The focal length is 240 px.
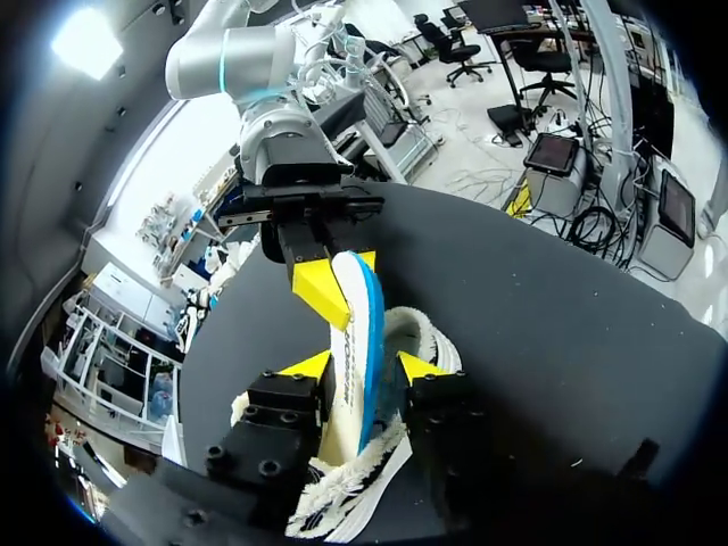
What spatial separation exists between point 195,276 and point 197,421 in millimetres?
3555

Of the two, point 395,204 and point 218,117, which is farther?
point 218,117

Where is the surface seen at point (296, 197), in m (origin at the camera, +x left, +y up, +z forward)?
(0.050, 0.050, 0.160)

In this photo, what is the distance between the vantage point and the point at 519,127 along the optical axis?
4.131 ft

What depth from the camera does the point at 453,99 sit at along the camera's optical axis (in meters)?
2.098

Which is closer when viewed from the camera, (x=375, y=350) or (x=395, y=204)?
(x=375, y=350)

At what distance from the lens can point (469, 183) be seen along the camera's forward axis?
131.4 cm

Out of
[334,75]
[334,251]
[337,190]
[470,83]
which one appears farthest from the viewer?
[470,83]

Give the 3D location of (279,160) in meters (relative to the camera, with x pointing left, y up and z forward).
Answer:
(0.066, 0.081, 0.162)

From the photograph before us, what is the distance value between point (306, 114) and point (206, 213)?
4.069 m

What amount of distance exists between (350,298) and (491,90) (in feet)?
9.553

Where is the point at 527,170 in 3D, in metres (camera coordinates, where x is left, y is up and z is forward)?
(-0.603, 0.366, 0.700)

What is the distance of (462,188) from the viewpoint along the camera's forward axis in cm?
132.8

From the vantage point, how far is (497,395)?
0.127m

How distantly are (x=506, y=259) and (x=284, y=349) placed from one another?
0.860 feet

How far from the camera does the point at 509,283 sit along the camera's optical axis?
16.4cm

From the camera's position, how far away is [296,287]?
0.134 m

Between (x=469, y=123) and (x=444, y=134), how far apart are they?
261mm

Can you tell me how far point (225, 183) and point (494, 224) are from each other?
411.2 centimetres

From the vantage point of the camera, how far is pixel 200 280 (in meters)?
3.081

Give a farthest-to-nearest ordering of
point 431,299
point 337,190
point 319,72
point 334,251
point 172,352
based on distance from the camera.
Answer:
1. point 172,352
2. point 319,72
3. point 431,299
4. point 337,190
5. point 334,251

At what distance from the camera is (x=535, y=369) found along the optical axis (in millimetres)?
120

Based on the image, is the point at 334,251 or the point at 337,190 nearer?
the point at 334,251
